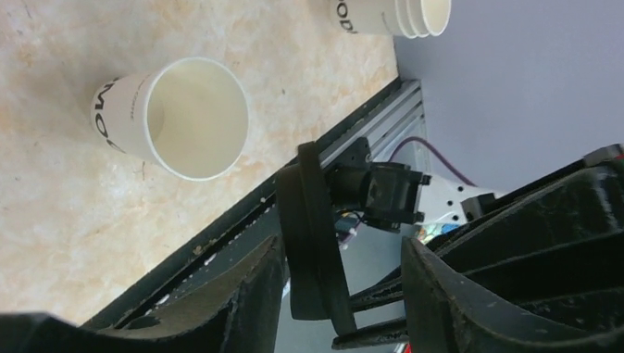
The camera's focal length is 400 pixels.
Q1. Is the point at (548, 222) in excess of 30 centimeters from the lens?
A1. No

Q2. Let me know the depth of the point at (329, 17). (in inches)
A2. Around 21.8 inches

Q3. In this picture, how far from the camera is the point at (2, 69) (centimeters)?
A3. Around 29.5 centimeters

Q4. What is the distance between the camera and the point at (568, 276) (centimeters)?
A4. Around 13.4 centimeters

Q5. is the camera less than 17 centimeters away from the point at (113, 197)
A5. No

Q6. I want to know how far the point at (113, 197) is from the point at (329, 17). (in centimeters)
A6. Around 36.3 centimeters

